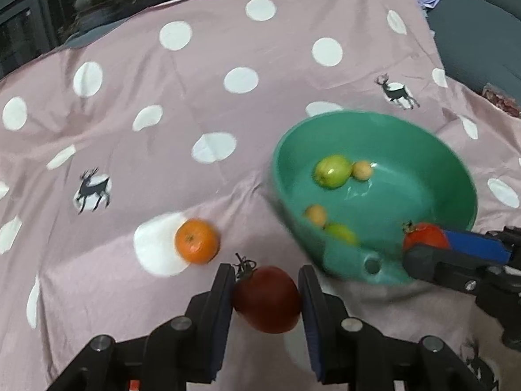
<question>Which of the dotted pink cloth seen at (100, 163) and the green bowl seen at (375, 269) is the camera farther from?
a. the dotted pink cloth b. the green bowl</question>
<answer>a.</answer>
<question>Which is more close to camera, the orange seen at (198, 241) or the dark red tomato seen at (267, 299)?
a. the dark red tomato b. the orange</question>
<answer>a.</answer>
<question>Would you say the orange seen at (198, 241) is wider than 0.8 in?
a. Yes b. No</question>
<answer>a.</answer>
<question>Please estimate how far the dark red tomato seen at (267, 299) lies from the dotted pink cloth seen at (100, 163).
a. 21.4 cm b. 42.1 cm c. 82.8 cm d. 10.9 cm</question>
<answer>b.</answer>
